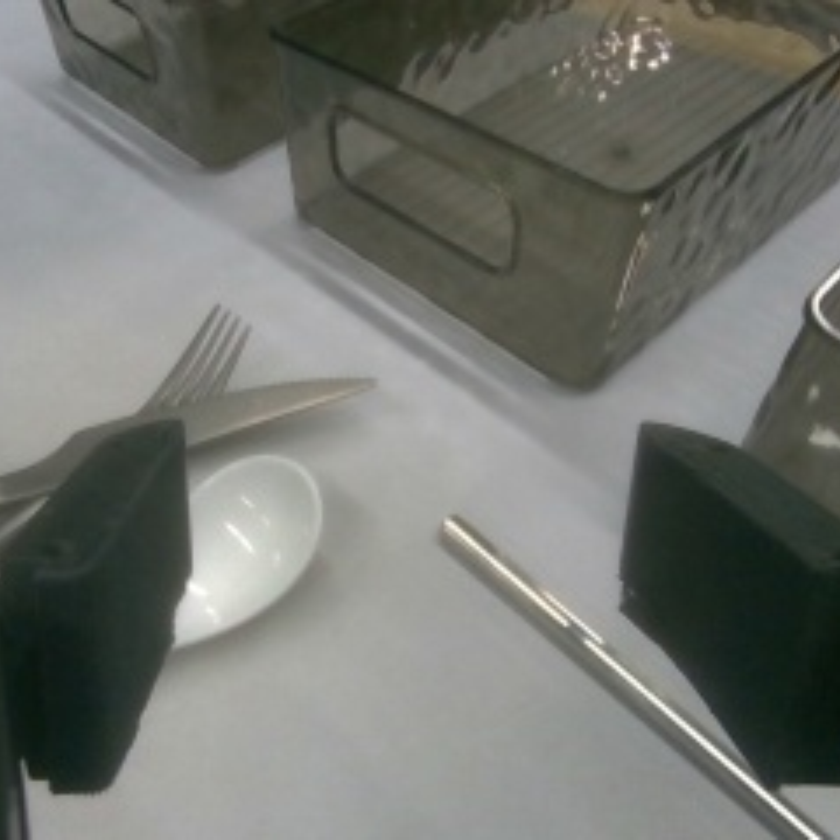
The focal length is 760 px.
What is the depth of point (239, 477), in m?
0.21
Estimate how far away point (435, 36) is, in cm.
32.3
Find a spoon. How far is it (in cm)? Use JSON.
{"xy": [253, 505], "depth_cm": 21.1}
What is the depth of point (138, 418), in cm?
24.4
